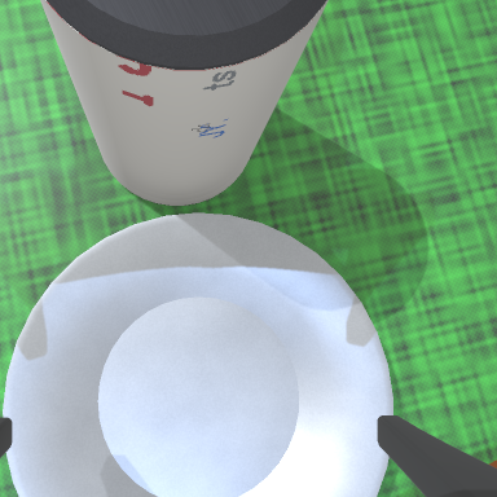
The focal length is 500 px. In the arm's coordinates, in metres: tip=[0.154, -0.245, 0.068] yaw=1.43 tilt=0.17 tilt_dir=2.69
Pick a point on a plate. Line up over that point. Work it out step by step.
Plate: pixel (198, 370)
Where the gripper would land: (187, 402)
Offset right in the image ≈ 0.004 m
Offset up in the image ≈ 0.013 m
Image right, in the arm's axes = (cos(yaw), sin(yaw)) = (cos(1.43), sin(1.43)) = (0.140, 0.990)
Image up, in the arm's axes = (-sin(yaw), cos(yaw)) = (-0.990, 0.140)
Move = offset right * image right + offset up * image up = 0.004 * (0.140, 0.990) + 0.013 * (-0.990, 0.140) = (-0.012, 0.006) m
Target = tip + move = (0.154, -0.245) + (-0.012, 0.006) = (0.142, -0.239) m
Distance to move = sqrt((-0.012)^2 + 0.006^2) = 0.013 m
Lined up before the move (within 0.02 m)? 0.013 < 0.02, so yes
